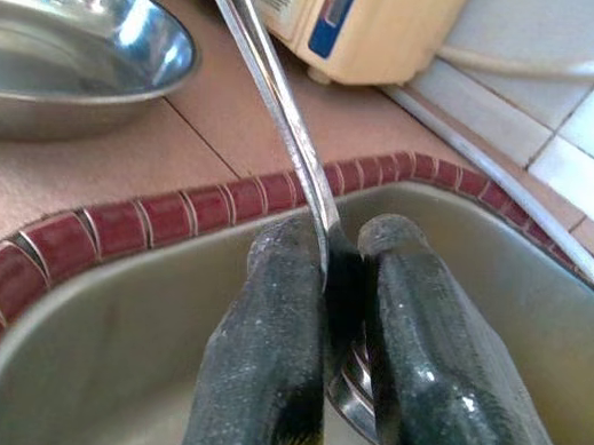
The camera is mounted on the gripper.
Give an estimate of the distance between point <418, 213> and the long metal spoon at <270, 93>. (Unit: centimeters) 26.0 centimeters
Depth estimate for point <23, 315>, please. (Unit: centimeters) 13.1 centimeters
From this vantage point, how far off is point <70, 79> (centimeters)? 21.1 centimeters
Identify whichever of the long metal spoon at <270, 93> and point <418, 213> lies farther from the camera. Point <418, 213>
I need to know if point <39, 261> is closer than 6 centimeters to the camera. No
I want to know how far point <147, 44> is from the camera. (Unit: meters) 0.228 meters
